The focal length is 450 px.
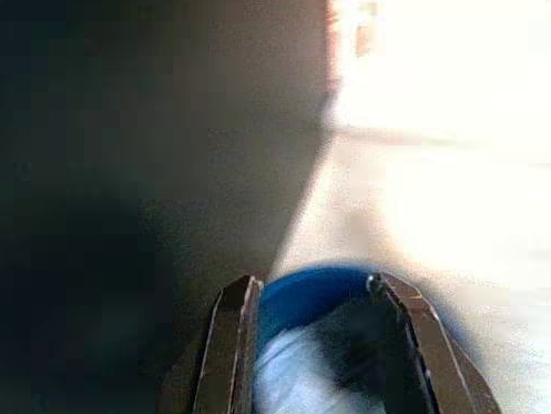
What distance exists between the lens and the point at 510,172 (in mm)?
952

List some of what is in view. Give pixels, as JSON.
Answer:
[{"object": "bin", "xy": [307, 295]}]

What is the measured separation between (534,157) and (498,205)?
0.164 meters

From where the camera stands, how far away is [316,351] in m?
0.600

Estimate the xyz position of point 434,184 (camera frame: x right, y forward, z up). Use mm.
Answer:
(335, 949, 47)

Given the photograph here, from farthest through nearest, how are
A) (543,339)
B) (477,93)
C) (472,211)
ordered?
(477,93) > (472,211) > (543,339)

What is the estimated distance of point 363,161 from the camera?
99.7 centimetres

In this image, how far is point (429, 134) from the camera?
40.40 inches

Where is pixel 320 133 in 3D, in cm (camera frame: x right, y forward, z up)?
(10.5, 104.4, 16.9)

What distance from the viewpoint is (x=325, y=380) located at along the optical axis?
1.898 ft

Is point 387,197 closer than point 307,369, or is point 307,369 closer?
point 307,369

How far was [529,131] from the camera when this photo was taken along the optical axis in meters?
1.013

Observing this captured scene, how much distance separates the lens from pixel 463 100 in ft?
3.559

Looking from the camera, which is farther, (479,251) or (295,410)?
(479,251)

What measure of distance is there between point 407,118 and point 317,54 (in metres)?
0.306

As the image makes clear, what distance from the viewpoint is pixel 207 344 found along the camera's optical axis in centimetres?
8.0

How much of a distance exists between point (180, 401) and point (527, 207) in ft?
3.231

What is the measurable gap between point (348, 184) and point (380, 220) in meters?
0.108
